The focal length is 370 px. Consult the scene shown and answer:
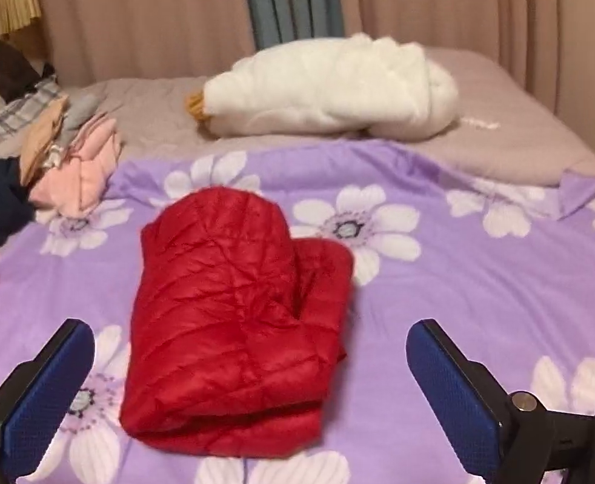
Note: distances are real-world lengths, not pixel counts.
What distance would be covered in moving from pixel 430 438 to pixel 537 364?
0.16 metres

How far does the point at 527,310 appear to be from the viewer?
41.6 centimetres

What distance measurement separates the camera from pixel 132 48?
133.9 centimetres

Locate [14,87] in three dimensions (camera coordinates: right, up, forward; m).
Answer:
(-1.107, 0.604, 1.065)

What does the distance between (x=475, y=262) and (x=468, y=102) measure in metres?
0.52

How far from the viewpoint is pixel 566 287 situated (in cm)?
42.6

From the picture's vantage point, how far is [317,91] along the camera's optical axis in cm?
69.0

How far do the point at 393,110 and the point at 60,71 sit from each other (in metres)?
1.59

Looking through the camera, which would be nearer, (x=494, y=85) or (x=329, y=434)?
(x=329, y=434)

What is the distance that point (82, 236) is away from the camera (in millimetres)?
681

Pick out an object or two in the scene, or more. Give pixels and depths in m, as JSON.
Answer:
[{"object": "purple floral sheet", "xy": [498, 315], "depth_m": 0.422}]

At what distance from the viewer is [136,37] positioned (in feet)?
4.30

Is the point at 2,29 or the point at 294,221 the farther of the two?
the point at 2,29

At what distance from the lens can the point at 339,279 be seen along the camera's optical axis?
40.1 cm

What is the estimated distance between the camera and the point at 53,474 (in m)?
0.29

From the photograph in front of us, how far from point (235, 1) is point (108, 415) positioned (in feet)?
4.58

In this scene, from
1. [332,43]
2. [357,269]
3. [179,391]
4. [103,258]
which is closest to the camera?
[179,391]

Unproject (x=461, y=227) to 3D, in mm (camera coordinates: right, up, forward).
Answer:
(270, 20, 572)
